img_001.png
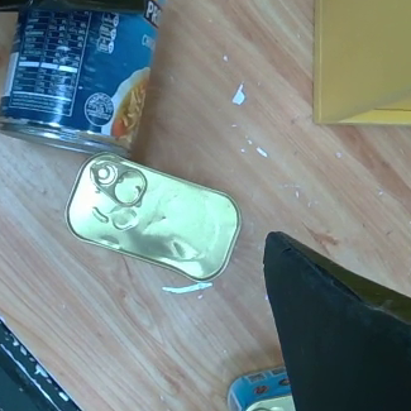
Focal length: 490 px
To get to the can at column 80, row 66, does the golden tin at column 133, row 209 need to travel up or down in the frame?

up

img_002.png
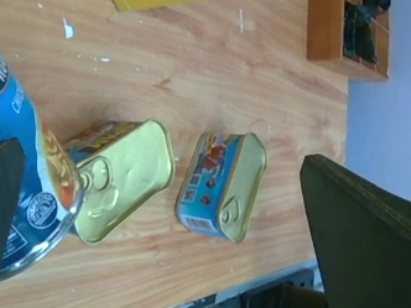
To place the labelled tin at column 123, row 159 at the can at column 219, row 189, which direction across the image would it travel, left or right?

right

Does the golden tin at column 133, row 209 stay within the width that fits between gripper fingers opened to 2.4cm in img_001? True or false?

False

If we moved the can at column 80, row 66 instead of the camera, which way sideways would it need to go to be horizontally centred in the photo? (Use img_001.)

right

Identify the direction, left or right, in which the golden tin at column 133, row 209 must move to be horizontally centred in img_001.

right

